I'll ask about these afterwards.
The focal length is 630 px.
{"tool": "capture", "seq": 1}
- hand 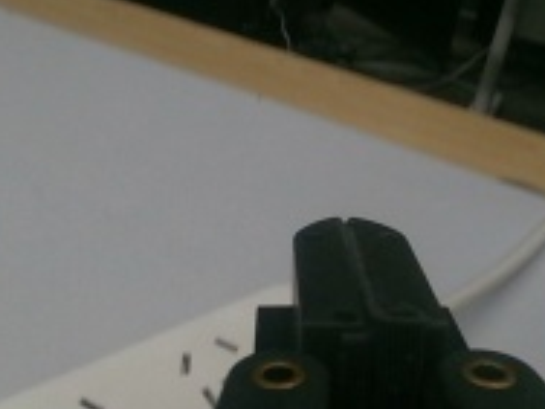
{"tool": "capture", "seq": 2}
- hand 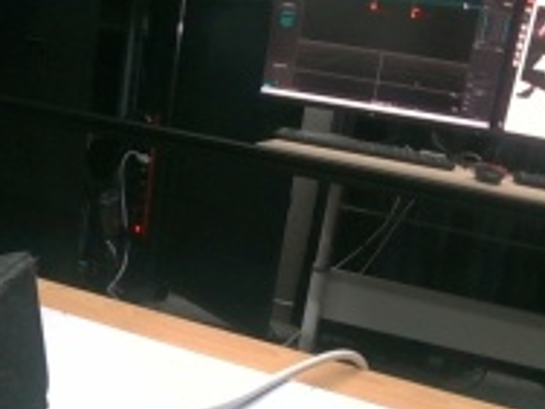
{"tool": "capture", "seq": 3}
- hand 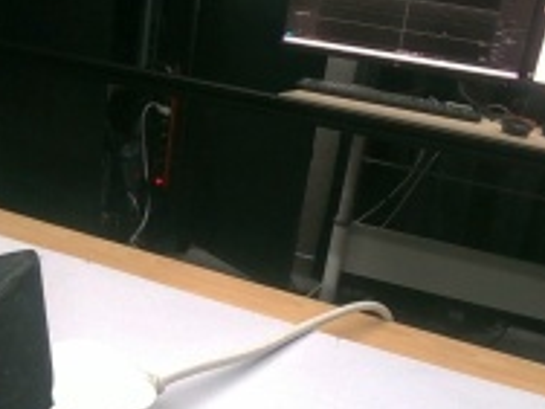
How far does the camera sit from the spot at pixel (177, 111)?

~228.1 cm.

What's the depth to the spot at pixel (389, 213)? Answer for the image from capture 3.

~214.5 cm.

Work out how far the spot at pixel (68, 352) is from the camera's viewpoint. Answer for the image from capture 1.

~22.0 cm.

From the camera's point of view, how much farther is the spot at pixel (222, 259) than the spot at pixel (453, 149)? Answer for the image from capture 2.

~49.3 cm.

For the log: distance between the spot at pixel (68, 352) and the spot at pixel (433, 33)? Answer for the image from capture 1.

~196.9 cm.

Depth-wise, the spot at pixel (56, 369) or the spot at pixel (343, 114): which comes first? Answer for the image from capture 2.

The spot at pixel (56, 369).

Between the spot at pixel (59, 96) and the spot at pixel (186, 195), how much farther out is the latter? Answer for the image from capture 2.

~61.6 cm.

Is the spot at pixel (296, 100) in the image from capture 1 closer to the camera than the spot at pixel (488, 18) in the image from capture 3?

Yes.

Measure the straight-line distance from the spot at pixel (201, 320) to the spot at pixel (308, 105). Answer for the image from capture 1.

~23.5 cm.

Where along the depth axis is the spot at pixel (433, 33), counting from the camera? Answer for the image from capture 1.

~200.6 cm.

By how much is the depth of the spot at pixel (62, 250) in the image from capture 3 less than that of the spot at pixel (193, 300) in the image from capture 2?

177.9 cm.

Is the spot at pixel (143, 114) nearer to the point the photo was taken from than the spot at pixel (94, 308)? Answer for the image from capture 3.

No.

